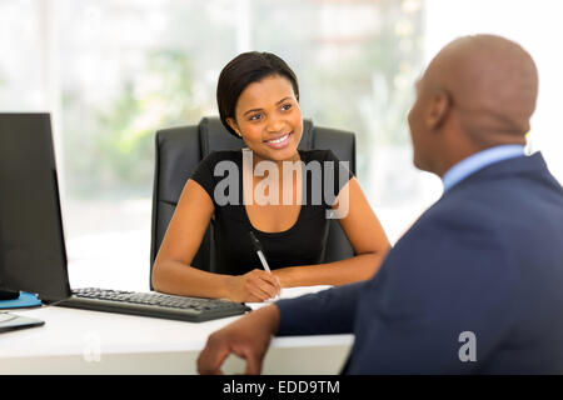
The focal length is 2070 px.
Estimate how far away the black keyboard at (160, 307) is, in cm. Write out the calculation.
Endpoints: (70, 291), (247, 312)
Actual size ~ 32.7 cm
Size in the image = sqrt((247 - 70)**2 + (312 - 291)**2) = 178 px
Distance from the camera = focal length * actual size / size in the image = 2070 * 32.7 / 178 = 380.3 cm
